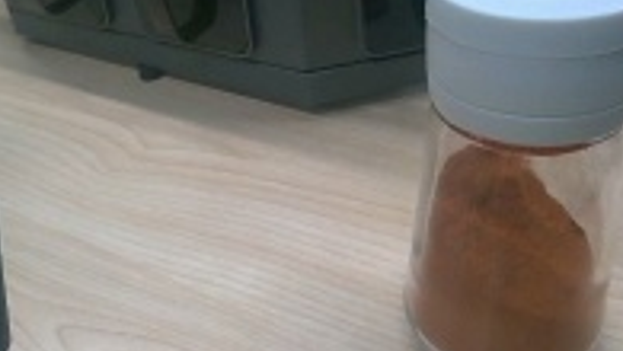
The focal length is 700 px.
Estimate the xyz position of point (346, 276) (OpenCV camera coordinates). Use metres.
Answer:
(0.013, 0.039, 0.275)

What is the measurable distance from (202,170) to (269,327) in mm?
110

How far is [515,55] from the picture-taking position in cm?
16.0

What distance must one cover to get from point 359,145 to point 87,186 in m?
0.14

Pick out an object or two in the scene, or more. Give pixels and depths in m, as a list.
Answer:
- orange spice jar (525, 186): 0.183 m

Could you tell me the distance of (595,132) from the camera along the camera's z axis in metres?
0.17

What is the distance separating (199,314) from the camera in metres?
0.27

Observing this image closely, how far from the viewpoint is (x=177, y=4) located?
1.144ft

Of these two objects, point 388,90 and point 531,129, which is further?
point 388,90

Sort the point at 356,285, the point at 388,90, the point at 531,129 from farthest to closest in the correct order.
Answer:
the point at 388,90, the point at 356,285, the point at 531,129

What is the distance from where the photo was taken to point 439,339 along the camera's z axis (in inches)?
8.91

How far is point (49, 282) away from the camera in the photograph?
0.29m

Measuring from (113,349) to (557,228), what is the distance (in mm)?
161

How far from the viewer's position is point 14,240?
1.017 feet

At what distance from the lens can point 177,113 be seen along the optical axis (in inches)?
15.23

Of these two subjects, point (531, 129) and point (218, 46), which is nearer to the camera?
point (531, 129)

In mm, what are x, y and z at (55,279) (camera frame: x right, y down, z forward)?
(-108, 44, 287)
